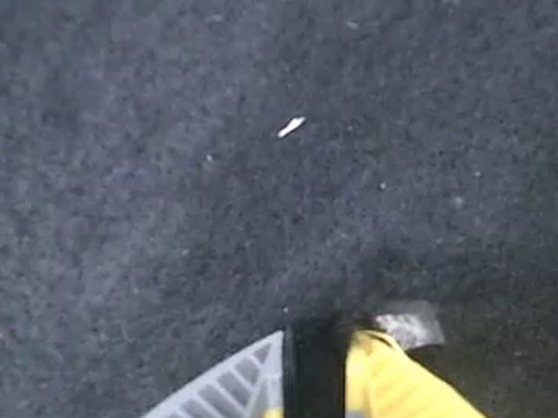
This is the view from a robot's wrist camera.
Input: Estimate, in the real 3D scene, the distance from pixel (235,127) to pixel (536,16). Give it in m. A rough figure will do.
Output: 0.05 meters
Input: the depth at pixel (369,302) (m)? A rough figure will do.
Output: 0.12 meters
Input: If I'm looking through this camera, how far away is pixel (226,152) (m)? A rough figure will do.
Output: 0.12 meters
